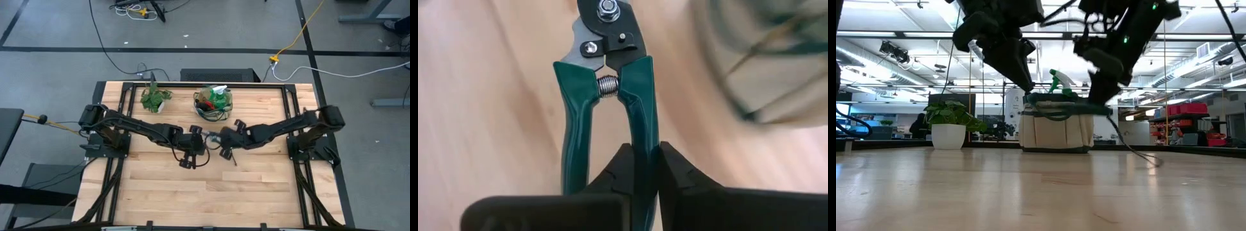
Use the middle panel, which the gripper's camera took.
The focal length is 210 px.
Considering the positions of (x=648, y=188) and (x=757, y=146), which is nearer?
(x=648, y=188)

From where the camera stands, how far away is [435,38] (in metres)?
0.191

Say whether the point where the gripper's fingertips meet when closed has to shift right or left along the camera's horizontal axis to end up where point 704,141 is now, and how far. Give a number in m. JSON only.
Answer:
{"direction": "right", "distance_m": 0.071}

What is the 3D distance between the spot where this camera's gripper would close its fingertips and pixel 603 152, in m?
0.085

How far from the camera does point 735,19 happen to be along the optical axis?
0.163 m

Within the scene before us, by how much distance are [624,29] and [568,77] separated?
0.122 ft

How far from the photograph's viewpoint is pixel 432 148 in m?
0.170

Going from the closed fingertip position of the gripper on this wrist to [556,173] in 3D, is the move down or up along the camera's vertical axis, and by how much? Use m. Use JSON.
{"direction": "down", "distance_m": 0.030}

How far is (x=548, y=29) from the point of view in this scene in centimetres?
20.9

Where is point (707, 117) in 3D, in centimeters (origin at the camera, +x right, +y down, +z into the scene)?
(8.7, 0.1, 21.0)

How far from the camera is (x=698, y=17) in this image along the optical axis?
238 mm

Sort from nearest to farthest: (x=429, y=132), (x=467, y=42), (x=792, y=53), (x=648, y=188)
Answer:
1. (x=648, y=188)
2. (x=792, y=53)
3. (x=429, y=132)
4. (x=467, y=42)

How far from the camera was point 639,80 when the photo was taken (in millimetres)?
102

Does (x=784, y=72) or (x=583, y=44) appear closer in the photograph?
(x=583, y=44)

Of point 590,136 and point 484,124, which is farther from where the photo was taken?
point 484,124

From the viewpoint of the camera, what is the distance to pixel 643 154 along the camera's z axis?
0.098 m

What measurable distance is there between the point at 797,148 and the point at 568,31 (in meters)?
0.268

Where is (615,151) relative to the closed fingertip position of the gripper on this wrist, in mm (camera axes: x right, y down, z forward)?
(-16, 13, 81)

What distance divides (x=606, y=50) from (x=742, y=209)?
0.289 feet

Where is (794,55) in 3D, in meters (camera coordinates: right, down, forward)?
(0.122, -0.043, 0.144)

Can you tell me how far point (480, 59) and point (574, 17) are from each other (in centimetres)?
10.0

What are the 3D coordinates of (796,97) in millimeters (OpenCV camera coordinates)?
(138, -15, 161)

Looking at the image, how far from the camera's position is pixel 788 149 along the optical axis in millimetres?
215

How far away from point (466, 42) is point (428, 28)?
35 millimetres

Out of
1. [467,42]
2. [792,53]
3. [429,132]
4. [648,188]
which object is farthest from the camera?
[467,42]

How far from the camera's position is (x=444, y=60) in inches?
7.39

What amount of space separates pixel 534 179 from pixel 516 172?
0.052 feet
